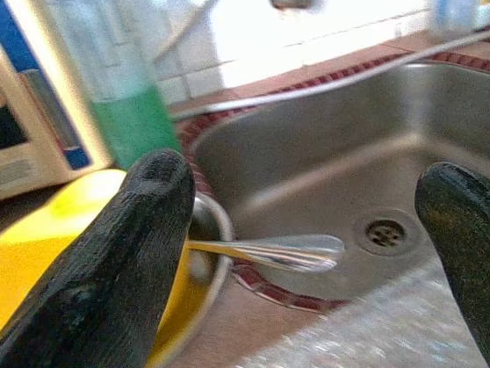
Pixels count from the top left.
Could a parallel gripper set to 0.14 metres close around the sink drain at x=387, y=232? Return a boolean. true
